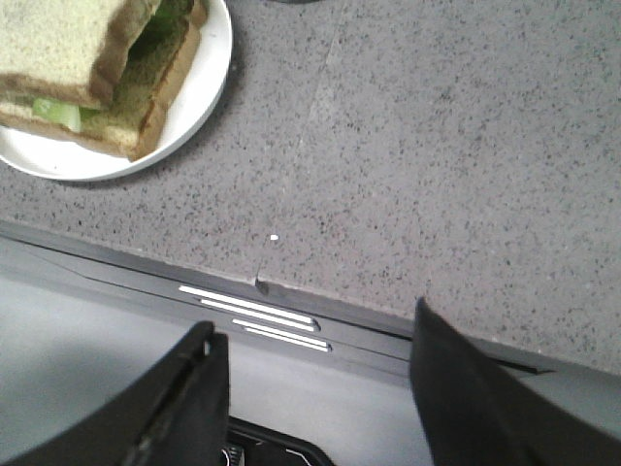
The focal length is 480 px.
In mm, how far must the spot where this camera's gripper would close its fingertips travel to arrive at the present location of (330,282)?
158

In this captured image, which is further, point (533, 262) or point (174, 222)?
point (174, 222)

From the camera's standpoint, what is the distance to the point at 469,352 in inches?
3.60

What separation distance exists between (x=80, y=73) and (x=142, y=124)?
5.0 centimetres

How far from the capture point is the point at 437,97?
309 mm

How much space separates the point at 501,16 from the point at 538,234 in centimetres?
15.5

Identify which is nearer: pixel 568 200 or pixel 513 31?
pixel 568 200

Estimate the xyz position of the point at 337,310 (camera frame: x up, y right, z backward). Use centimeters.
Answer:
(-5.6, 1.9, -30.3)

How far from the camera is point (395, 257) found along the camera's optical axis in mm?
275

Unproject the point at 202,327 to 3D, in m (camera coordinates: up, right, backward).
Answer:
(-0.024, -0.023, -0.107)

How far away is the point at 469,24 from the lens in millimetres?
326

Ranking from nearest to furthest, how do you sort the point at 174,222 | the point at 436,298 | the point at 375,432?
1. the point at 436,298
2. the point at 174,222
3. the point at 375,432

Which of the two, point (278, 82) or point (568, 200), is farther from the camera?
point (278, 82)

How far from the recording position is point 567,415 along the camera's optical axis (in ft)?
0.24

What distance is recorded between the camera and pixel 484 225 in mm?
276

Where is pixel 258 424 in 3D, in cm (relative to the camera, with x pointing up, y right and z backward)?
(-48.1, -11.6, -114.1)

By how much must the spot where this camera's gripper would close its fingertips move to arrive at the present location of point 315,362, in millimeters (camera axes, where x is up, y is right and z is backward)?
(-312, 17, -1052)

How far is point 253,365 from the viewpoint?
1.18m

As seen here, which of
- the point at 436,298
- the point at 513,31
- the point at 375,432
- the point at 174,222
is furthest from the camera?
the point at 375,432

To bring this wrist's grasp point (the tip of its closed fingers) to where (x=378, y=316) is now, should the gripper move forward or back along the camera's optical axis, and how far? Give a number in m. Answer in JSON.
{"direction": "forward", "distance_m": 0.160}

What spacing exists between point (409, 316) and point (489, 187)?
0.09 m

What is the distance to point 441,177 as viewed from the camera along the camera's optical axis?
28.9cm

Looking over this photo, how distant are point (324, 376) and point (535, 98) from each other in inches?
38.24

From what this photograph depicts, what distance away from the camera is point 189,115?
1.027 feet

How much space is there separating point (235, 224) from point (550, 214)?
7.23 inches

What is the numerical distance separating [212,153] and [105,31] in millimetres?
90

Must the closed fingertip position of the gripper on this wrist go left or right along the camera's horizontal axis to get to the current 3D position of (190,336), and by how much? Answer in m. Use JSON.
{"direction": "left", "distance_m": 0.028}
